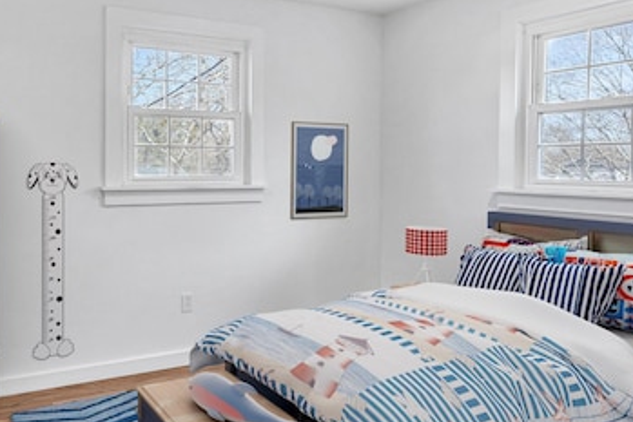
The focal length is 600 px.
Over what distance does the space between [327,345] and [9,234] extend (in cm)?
202

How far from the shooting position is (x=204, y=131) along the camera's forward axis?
399cm

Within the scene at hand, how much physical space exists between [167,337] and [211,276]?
1.64ft

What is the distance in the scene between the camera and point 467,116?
13.6 ft

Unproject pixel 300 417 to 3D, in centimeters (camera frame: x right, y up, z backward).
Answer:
(-7, -77, -226)

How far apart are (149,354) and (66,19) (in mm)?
2160

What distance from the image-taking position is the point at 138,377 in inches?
144

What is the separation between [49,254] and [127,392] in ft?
3.06

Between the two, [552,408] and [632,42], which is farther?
[632,42]

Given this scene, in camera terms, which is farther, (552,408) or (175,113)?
(175,113)

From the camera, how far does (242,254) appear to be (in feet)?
13.6

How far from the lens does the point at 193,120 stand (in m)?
3.93

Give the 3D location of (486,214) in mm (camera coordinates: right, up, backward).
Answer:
(1068, -19, -4055)

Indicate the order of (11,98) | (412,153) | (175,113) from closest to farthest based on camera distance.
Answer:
1. (11,98)
2. (175,113)
3. (412,153)

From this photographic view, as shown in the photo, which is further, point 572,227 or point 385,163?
point 385,163

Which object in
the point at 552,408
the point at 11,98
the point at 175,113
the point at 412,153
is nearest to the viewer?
the point at 552,408

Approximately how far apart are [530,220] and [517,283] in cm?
62

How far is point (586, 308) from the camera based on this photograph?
3.01 metres

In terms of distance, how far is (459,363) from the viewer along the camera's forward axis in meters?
2.25

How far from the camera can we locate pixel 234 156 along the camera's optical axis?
4130 millimetres

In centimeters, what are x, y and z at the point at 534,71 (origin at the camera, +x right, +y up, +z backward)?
(130, 86, -386)

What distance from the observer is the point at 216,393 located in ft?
6.96

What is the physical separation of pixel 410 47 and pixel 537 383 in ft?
9.43
